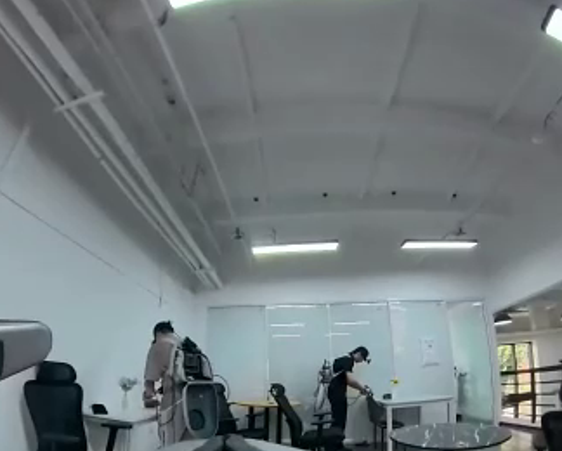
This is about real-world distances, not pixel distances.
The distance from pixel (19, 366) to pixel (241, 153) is 3.44 m.
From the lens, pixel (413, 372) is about 3.76 m away.
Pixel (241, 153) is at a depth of 3.36 m.
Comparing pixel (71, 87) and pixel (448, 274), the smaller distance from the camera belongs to pixel (71, 87).
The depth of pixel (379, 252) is 4.93 m.
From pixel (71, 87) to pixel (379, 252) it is 4.93 m.
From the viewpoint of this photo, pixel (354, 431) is 3.22 m away.
